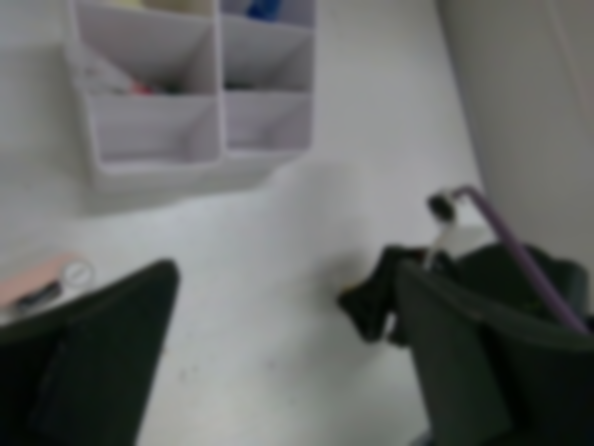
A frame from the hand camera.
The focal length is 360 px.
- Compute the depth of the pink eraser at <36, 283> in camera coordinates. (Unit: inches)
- Around 10.2 inches
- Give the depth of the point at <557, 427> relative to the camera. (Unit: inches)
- Around 2.4 inches
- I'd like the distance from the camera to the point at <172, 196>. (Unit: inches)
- Around 13.6 inches
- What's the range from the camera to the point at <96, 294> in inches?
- Around 4.1 inches
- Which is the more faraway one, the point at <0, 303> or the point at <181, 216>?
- The point at <181, 216>
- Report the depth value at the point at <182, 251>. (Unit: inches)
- Around 13.4 inches
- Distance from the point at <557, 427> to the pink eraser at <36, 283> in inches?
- Around 12.1 inches
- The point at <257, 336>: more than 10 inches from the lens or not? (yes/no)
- Yes
